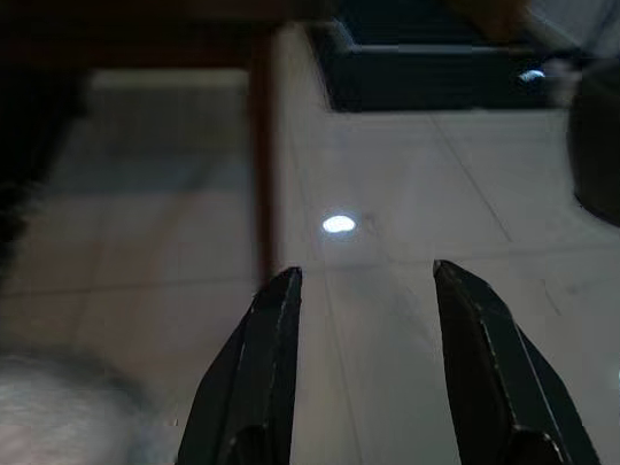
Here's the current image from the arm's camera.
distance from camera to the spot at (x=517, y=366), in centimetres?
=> 7.2
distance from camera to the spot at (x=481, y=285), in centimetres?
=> 9.6
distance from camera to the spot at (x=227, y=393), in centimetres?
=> 7.3
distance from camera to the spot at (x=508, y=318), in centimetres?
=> 8.3
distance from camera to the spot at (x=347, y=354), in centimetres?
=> 97.5
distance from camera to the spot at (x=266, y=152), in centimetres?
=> 71.0
